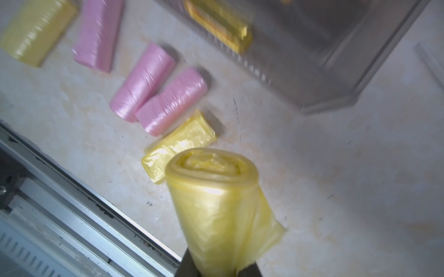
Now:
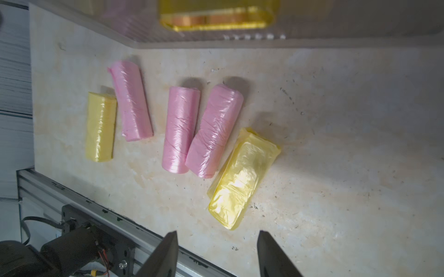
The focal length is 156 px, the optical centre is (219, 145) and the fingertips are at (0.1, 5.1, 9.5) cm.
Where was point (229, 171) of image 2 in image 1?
[173, 136]
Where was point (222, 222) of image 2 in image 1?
[150, 174]
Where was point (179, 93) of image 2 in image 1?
[158, 53]
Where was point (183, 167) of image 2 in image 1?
[131, 116]
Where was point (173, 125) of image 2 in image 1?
[140, 75]
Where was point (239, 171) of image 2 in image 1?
[181, 140]
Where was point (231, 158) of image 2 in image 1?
[178, 128]
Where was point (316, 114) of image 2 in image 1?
[247, 127]
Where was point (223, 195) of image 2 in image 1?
[161, 154]
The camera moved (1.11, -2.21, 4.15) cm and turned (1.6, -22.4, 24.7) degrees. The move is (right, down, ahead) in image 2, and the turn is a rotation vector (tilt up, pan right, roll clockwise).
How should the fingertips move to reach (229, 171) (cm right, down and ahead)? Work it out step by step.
Same point in image 1: (173, 136)
Lens distortion: small, but non-square pixels can throw off triangulation
Depth ≈ 16.5 cm
Right of the camera ≈ 1.1 cm
Down from the camera ≈ 2.5 cm
From the fingertips = (right, down, depth) − fingertips = (1.1, 2.5, 16.5) − (0.1, 5.1, 9.5) = (1.0, -2.6, 7.0) cm
Would the fingertips close on that exact spot? no
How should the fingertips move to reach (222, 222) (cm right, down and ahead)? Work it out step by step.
Same point in image 1: (150, 174)
Lens distortion: small, but non-square pixels can throw off triangulation
Depth ≈ 17.3 cm
Right of the camera ≈ 0.4 cm
Down from the camera ≈ 7.9 cm
From the fingertips = (right, down, depth) − fingertips = (0.4, 7.9, 17.3) − (0.1, 5.1, 9.5) = (0.3, 2.8, 7.8) cm
Would the fingertips close on that exact spot? no
